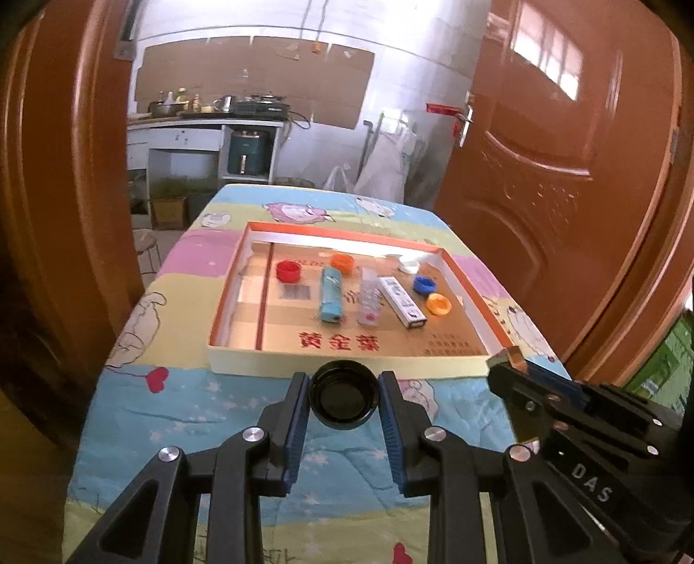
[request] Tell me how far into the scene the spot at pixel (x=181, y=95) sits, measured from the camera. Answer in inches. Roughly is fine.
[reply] 58in, roughly.
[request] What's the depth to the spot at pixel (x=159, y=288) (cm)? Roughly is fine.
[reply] About 26cm from the camera.
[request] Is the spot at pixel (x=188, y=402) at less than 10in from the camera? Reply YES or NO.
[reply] YES
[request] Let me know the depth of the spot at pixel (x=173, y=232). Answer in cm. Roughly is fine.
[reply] Around 160cm.
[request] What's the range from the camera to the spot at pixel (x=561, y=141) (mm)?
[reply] The spot at pixel (x=561, y=141) sits about 522mm away.
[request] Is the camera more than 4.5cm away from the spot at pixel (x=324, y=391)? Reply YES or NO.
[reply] YES
